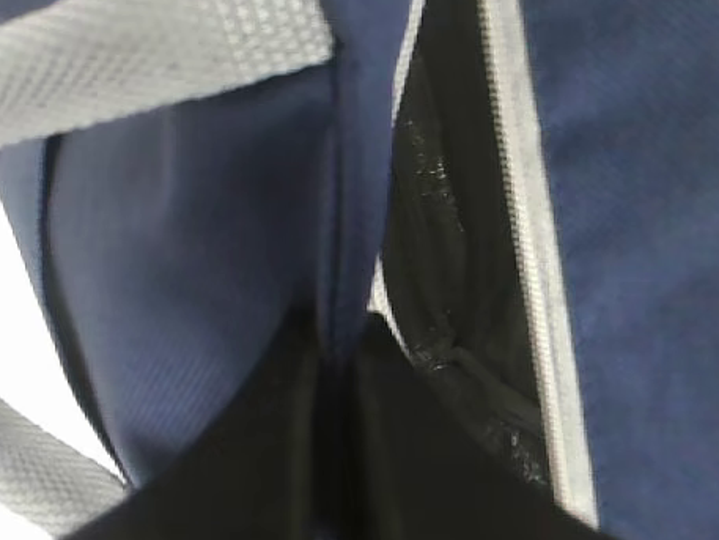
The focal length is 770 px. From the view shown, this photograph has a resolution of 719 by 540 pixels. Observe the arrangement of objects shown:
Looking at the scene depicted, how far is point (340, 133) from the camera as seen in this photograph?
0.366 feet

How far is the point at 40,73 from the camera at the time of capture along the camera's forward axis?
11.2cm

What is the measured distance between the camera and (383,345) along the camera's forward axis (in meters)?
0.107

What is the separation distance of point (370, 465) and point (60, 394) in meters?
0.254

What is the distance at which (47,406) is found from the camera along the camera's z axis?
0.303 meters

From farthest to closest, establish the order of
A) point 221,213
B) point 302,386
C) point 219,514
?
point 221,213
point 302,386
point 219,514

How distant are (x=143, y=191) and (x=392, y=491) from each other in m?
0.087

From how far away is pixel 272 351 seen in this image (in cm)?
10.2

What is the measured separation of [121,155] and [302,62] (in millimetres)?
53

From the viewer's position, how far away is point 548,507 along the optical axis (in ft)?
0.238

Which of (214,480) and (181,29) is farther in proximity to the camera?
(181,29)

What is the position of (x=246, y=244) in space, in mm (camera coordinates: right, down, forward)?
(-19, -4, 130)

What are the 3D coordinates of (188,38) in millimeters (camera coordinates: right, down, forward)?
(-24, -33, 107)

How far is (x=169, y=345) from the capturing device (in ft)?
0.480

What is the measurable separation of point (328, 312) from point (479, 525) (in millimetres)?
54

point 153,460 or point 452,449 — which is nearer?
point 452,449

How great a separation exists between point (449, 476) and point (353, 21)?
64 mm

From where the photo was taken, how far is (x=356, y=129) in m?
0.111

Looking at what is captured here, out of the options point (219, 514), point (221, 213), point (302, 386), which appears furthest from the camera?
point (221, 213)

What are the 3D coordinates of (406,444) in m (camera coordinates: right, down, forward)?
(0.005, 0.018, 0.082)

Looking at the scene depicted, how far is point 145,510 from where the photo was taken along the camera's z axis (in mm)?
67

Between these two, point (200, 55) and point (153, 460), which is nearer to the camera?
point (200, 55)

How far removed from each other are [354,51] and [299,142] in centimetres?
1.7
